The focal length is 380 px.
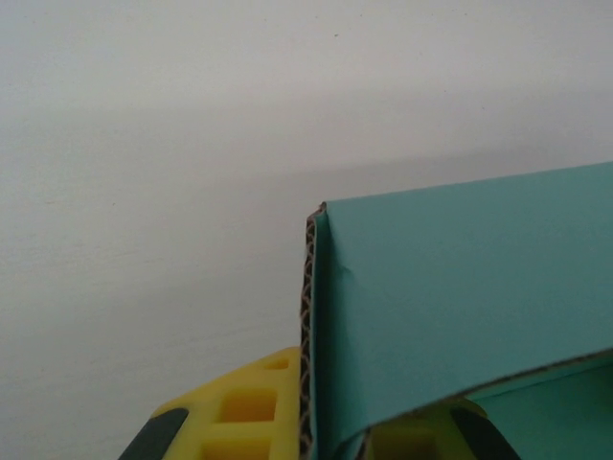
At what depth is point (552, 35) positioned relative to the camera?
10.22 inches

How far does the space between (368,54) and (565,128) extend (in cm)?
12.6

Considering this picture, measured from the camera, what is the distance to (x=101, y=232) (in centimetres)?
15.2

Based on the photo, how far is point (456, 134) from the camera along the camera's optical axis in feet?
0.674

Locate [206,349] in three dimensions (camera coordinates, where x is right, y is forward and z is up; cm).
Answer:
(-3.6, 13.9, -4.4)

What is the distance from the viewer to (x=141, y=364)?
0.437 feet

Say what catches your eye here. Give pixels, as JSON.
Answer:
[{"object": "paper box", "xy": [461, 296]}]

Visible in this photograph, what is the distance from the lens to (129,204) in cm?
15.9

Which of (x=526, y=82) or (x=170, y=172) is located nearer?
(x=170, y=172)

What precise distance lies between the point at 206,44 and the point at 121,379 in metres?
0.172

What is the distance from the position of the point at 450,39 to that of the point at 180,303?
0.750 feet

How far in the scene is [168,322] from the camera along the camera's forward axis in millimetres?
141

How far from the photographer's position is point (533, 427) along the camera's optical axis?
130mm

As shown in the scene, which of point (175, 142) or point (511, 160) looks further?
point (511, 160)

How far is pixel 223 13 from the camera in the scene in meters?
0.218

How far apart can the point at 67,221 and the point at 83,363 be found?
0.058 m

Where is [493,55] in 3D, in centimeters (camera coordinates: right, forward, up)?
(12.3, 24.1, 11.3)

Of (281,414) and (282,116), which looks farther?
(282,116)
